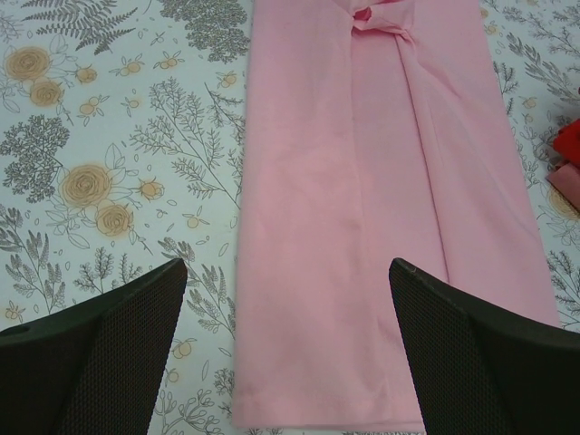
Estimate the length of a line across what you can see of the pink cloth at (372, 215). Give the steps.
True size ≈ 26.0 cm
Opposite edges: (242, 215), (532, 215)
Apparent size = 532 - 242 = 290 px
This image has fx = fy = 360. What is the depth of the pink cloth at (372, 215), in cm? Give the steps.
Distance from the camera = focal length · true size / apparent size = 360 · 26.0 / 290 = 32.3 cm
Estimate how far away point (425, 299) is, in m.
0.11
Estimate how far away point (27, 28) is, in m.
0.35
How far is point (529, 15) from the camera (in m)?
0.40
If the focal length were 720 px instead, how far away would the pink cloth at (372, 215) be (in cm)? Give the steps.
Distance from the camera = focal length · true size / apparent size = 720 · 26.0 / 290 = 64.6 cm
